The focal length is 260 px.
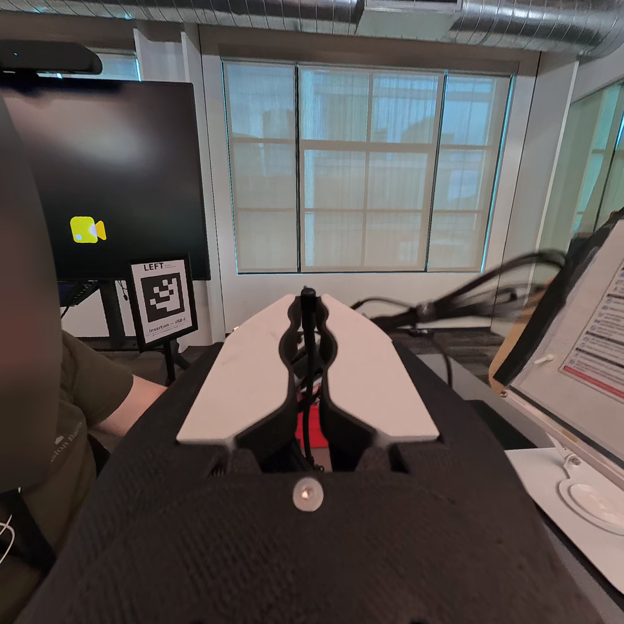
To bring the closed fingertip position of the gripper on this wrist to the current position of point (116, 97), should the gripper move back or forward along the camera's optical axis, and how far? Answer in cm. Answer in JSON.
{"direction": "forward", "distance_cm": 111.0}

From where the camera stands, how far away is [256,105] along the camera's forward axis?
2.632 metres

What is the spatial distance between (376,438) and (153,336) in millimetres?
1002

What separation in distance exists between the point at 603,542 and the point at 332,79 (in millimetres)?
3497

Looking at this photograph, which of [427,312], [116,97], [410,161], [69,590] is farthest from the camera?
[410,161]

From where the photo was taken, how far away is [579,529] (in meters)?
0.365

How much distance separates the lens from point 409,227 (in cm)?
307.9

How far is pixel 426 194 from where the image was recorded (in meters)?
3.004

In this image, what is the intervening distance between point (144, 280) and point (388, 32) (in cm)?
259.6

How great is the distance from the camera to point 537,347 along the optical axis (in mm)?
436

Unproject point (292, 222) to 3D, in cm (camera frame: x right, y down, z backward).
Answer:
(-21.8, -101.5, -295.8)

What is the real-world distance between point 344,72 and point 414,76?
0.730 metres

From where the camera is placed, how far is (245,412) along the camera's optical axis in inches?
2.75

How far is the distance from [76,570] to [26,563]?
1.454 ft

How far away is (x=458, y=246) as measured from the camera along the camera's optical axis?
3.181 m

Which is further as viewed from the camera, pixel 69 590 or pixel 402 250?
pixel 402 250

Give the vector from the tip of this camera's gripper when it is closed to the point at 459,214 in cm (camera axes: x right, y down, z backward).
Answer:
(173.5, -114.4, -294.2)

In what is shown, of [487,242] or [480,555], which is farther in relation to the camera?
[487,242]

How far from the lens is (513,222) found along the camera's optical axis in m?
3.015

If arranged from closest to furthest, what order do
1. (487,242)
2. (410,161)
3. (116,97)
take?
(116,97) < (410,161) < (487,242)

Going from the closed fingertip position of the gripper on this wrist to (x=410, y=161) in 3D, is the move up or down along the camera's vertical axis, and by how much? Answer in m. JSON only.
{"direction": "up", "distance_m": 1.666}

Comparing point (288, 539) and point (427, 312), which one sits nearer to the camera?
point (288, 539)

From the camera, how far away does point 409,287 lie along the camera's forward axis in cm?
318.0

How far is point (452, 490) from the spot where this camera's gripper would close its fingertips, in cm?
10.5

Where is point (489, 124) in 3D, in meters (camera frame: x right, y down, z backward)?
(1.952, -2.059, -2.872)

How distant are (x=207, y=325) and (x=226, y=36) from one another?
271.1 cm

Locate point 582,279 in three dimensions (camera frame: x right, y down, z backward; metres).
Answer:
(0.413, -0.049, -0.399)
